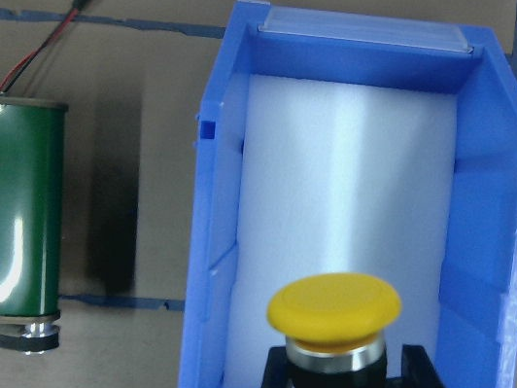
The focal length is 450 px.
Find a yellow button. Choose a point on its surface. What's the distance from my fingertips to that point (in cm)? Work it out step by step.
Where the fingertips would meet: at (346, 372), depth: about 16.0 cm
Yellow button: at (331, 309), depth: about 14.1 cm
Forward = object depth - fingertip depth = 14.1 - 16.0 = -1.9 cm
Right of the fingertips: about -0.6 cm
Down from the fingertips: about -2.7 cm
Straight-line distance = sqrt(forward^2 + right^2 + down^2) = sqrt((-1.9)^2 + (-0.6)^2 + (-2.7)^2) = 3.4 cm
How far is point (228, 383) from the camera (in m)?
0.370
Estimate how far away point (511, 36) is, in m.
0.401
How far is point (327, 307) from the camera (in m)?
0.142
